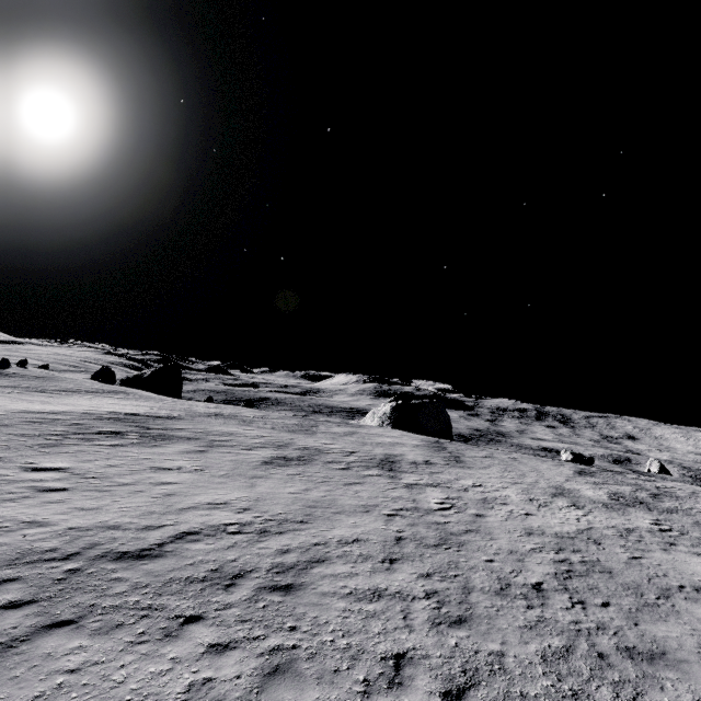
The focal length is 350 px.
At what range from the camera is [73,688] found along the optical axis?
516 cm

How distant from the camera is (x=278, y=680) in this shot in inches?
227

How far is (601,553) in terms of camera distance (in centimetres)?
1339

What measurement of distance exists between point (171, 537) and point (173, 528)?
0.65 metres

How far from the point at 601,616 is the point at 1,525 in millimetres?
16316

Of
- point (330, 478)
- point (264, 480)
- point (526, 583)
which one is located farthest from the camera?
point (330, 478)

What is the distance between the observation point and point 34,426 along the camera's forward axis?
22516mm

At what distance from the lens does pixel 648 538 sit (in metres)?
15.9

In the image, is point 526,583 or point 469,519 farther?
point 469,519

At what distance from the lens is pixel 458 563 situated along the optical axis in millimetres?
11000

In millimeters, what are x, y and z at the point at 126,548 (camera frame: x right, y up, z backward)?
(-5976, -5275, -9352)

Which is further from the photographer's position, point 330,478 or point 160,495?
point 330,478

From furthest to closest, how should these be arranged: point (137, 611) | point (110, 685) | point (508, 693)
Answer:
1. point (137, 611)
2. point (508, 693)
3. point (110, 685)

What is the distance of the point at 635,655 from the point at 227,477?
15.8 meters

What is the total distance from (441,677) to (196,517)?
8.95 m

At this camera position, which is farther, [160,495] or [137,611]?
[160,495]

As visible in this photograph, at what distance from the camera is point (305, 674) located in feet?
19.6

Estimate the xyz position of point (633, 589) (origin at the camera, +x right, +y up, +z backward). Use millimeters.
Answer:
(8665, -7324, -10727)

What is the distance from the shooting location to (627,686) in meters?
6.65

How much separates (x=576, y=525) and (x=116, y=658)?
18454mm

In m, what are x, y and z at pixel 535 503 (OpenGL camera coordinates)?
(10.41, -8.62, -19.77)

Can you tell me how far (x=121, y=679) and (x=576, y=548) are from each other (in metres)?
15.1

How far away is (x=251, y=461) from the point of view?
69.9 ft
